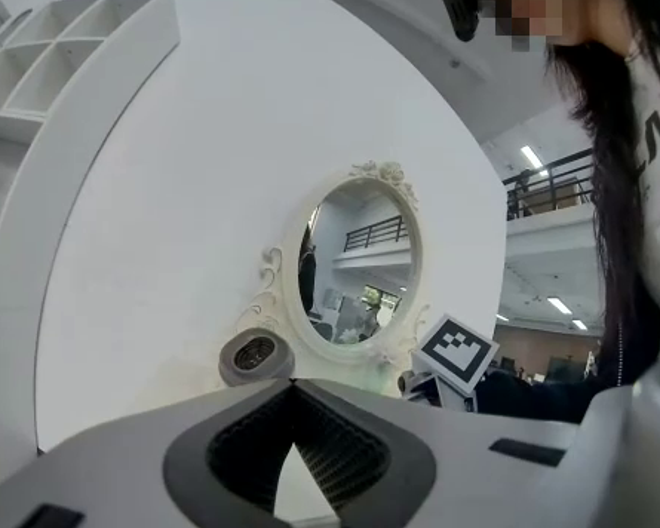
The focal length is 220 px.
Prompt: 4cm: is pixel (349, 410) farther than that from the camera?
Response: yes

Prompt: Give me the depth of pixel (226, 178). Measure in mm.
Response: 618mm

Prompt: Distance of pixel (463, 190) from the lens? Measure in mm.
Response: 998mm

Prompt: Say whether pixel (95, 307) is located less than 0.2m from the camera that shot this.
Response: no

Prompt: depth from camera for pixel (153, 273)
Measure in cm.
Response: 52.5cm

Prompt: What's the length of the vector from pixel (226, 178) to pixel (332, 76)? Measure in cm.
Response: 64.4cm

